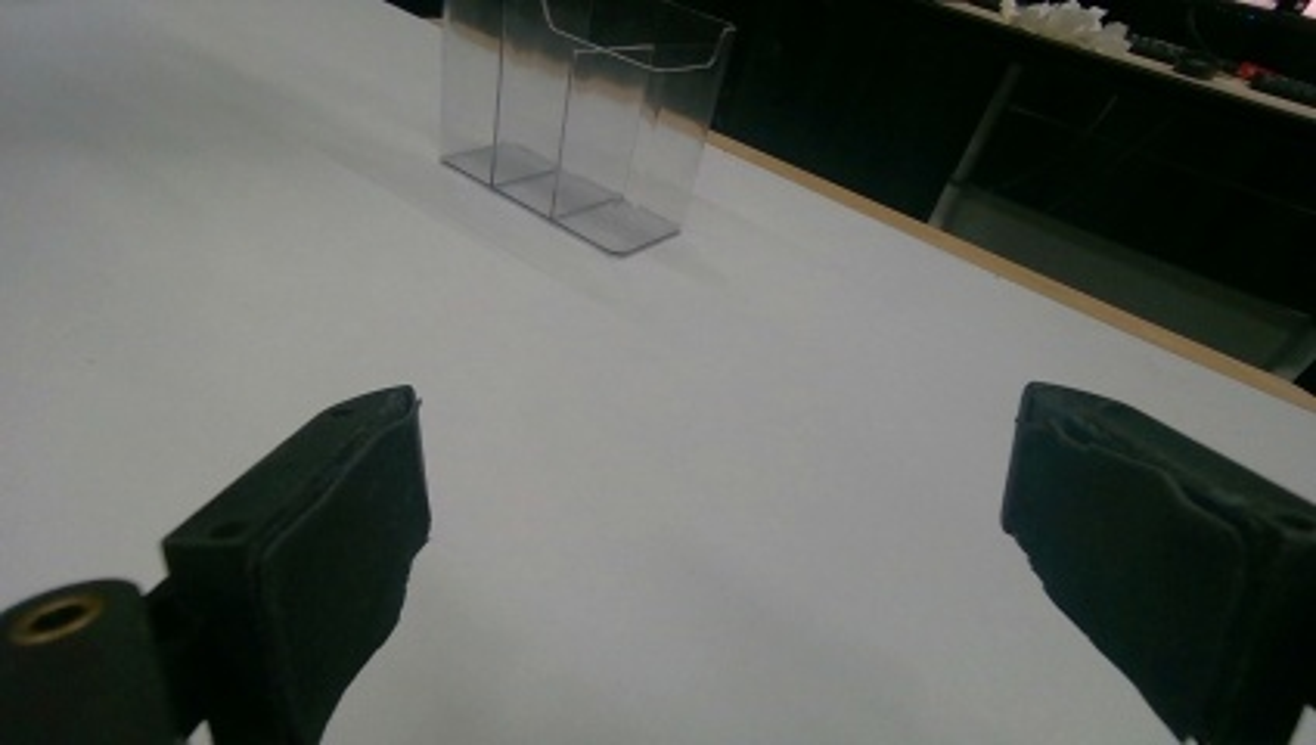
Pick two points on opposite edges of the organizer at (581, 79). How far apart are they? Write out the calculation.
Actual size ≈ 13.6 cm
Edge pixels: (441, 74), (702, 144)
Apparent size = sqrt((702 - 441)^2 + (144 - 74)^2) = 270 px
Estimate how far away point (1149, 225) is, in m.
1.459
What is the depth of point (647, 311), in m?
0.288
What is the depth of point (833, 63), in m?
1.552
